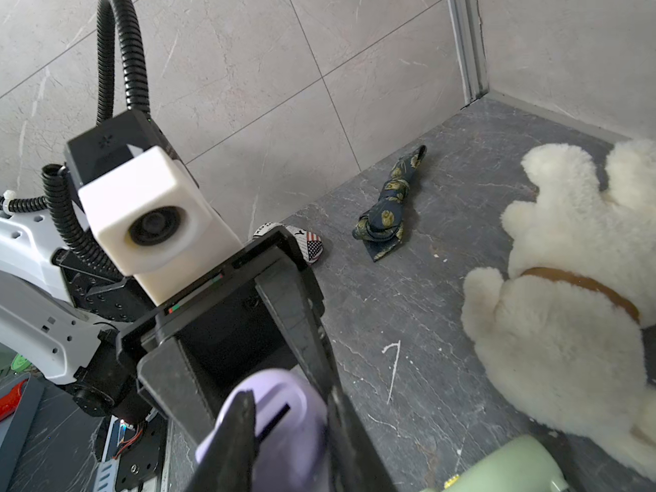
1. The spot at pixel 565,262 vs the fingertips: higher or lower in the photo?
higher
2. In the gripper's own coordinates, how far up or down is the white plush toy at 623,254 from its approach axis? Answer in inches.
down: 2.3in
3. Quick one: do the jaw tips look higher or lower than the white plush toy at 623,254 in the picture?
lower
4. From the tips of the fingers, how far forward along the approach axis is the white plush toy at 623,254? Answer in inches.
~6.6in
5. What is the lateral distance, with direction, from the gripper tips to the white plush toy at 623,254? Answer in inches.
right: 10.2in
